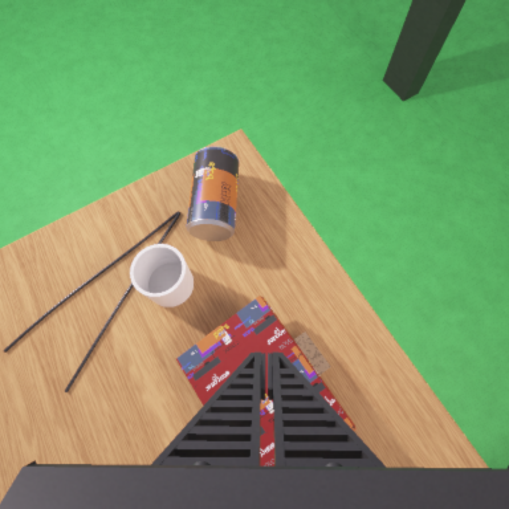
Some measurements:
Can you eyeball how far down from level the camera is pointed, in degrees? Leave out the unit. 69
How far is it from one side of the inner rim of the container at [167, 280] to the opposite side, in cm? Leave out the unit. 6
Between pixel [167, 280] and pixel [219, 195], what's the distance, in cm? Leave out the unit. 14
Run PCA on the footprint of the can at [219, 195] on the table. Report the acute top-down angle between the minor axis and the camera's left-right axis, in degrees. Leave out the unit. 7
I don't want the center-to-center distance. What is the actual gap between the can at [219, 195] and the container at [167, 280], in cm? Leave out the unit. 4
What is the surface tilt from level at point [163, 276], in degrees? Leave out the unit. 0
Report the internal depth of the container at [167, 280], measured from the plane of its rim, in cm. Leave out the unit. 6
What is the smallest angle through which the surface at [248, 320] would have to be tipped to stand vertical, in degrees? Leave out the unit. 77
